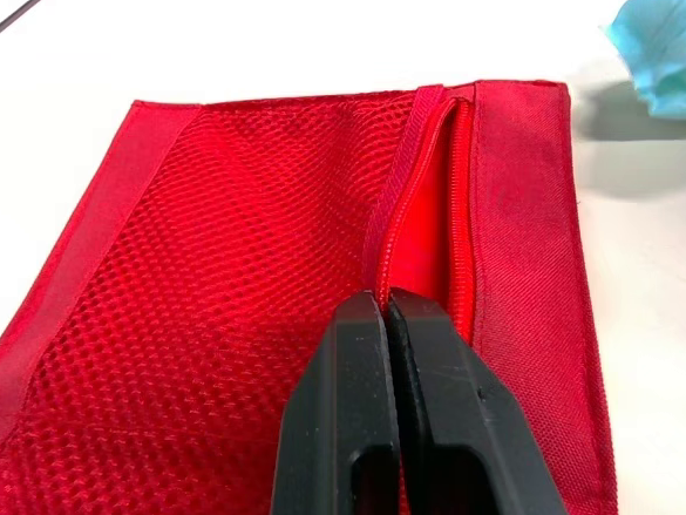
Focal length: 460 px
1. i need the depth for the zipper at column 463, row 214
Approx. 12.5 cm
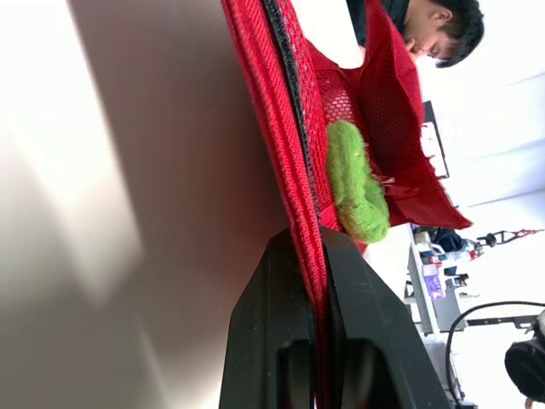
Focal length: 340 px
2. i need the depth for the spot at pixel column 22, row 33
Approx. 7.1 cm
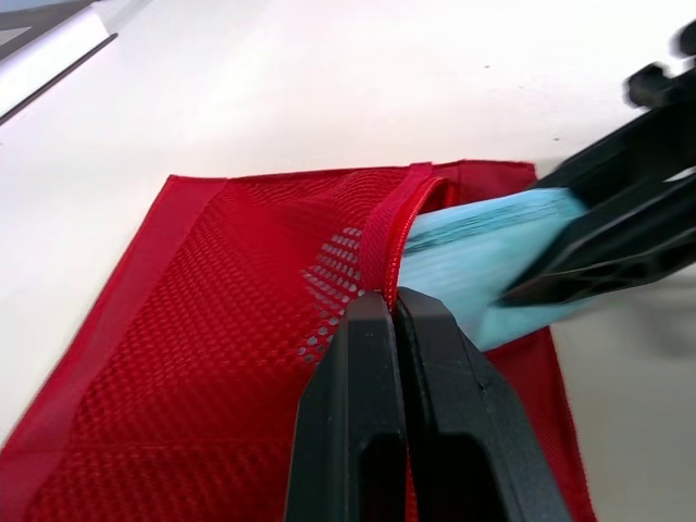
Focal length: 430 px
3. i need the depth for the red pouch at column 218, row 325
Approx. 16.5 cm
